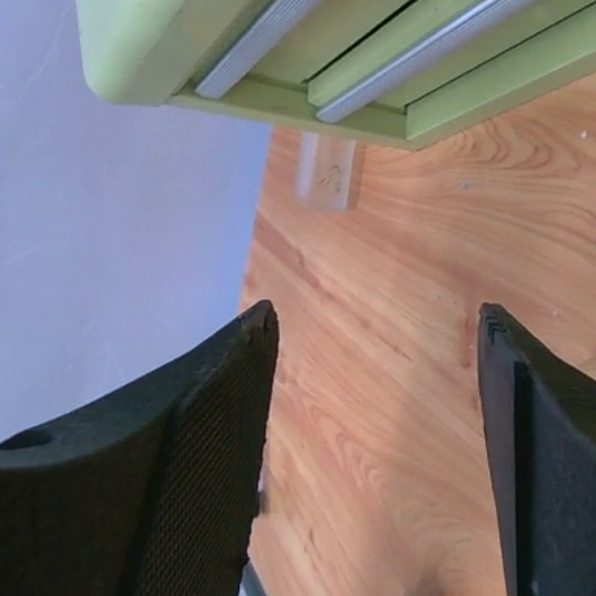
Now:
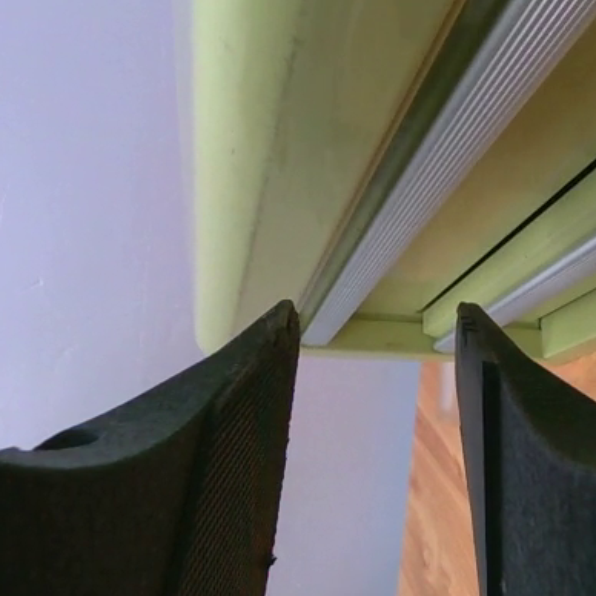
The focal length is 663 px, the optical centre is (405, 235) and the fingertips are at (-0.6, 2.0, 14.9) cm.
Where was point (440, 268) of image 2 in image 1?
[338, 36]
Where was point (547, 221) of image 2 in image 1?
out of view
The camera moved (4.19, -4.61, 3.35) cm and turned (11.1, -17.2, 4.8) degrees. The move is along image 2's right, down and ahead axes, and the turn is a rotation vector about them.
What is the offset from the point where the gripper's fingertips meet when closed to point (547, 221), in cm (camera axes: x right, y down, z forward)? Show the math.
Match in image 1: out of view, so can't triangulate
Estimated depth ≈ 19.8 cm
Right of the camera = (x - centre x) · depth / focal length = (547 - 405) · 19.8 / 663 = 4.2 cm
Down from the camera = (y - centre y) · depth / focal length = (221 - 235) · 19.8 / 663 = -0.4 cm
Offset = (right, down, depth) - fingertips = (4.2, -0.4, 19.8) - (-0.6, 2.0, 14.9) = (4.8, -2.4, 4.9) cm
If I closed now, would that point be between the fingertips? no
